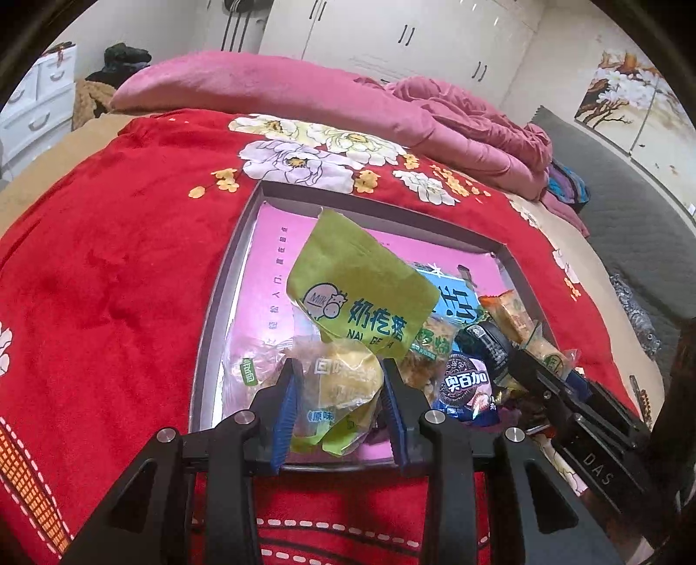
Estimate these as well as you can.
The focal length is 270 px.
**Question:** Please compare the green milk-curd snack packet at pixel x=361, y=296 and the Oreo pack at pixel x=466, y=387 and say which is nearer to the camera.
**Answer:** The green milk-curd snack packet.

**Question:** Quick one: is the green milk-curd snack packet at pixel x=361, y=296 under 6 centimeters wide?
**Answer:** Yep.

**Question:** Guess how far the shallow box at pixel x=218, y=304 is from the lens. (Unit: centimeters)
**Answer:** 14.6 centimeters.

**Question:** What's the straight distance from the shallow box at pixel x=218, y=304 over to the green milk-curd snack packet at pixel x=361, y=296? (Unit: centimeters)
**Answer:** 9.1 centimeters.

